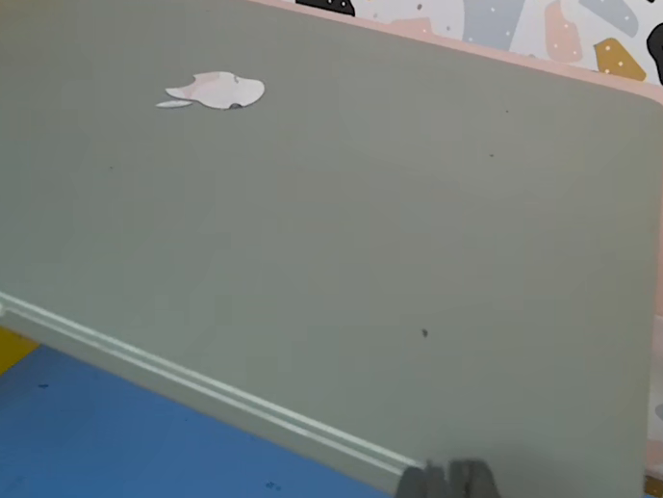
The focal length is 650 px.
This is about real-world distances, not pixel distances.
The direct distance between the point at (x=180, y=53) and the point at (x=648, y=142) works out to 188 mm.
Relative to the camera, the point at (x=547, y=473) sits at a depth of 112 mm.
From the viewpoint of this photo, the point at (x=561, y=228) is 170 mm away.
